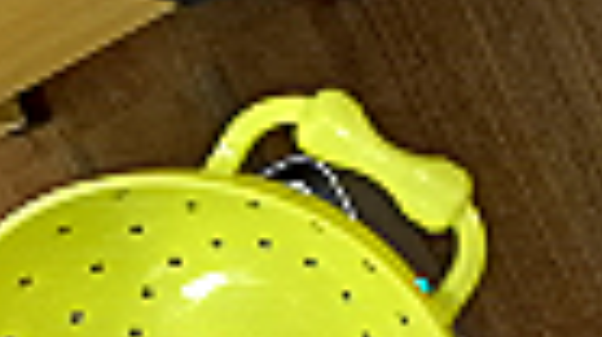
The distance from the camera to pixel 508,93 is 32.4 inches.
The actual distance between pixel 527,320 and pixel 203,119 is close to 24.6 inches.
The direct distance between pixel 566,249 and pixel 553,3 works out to 13.9 inches.
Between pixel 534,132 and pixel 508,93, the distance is 2.7 inches.
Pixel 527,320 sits 33.6 inches from the camera.
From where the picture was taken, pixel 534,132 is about 32.1 inches away.
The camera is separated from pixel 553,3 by 30.9 inches.
